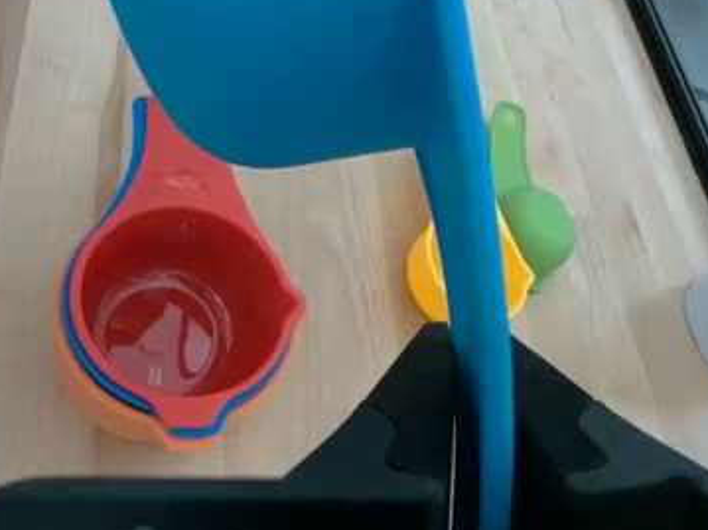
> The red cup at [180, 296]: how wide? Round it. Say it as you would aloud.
three inches
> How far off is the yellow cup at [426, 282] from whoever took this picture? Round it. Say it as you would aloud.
thirteen inches
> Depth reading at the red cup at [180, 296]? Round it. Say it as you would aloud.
eleven inches
